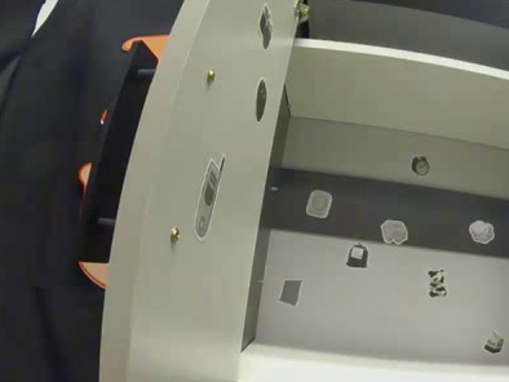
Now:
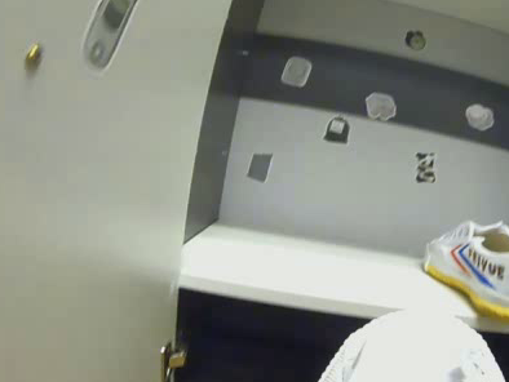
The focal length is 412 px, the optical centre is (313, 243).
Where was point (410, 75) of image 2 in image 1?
[418, 199]
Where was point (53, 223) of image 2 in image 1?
[176, 349]
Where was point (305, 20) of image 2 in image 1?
[323, 153]
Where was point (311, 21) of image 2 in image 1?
[329, 154]
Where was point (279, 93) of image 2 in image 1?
[305, 225]
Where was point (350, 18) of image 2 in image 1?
[362, 150]
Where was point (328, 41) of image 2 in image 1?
[345, 173]
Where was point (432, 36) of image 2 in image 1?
[434, 160]
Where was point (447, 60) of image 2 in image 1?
[449, 181]
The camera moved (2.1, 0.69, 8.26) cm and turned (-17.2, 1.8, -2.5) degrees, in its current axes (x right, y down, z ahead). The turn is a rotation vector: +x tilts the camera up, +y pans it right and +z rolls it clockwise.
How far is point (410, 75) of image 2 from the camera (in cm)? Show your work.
Match in image 1: (418, 199)
Lens distortion: too large to triangulate
Depth ≈ 61.0 cm
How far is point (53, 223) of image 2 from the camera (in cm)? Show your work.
Match in image 1: (176, 349)
Lens distortion: too large to triangulate
Depth ≈ 14.9 cm
